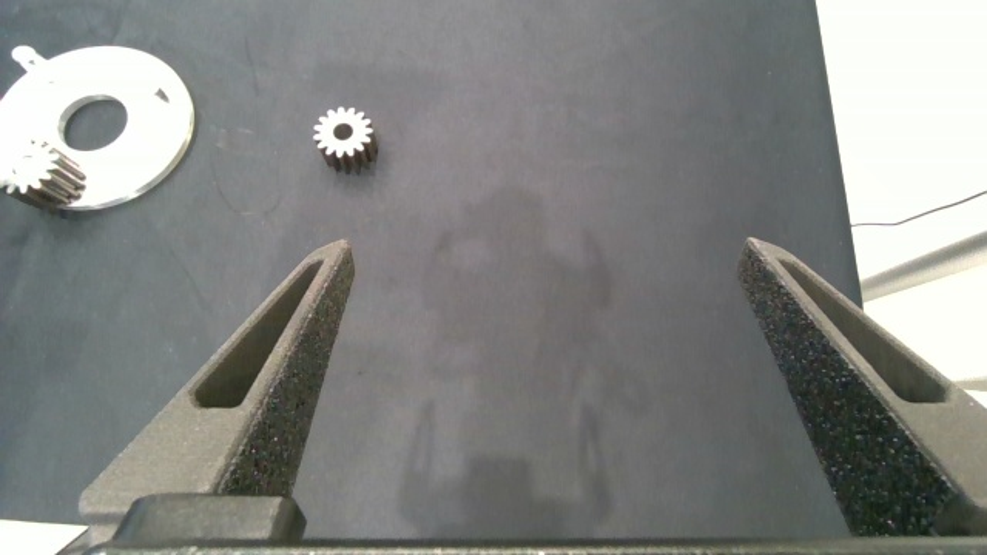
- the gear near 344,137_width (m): 0.042
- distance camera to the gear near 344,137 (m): 0.372
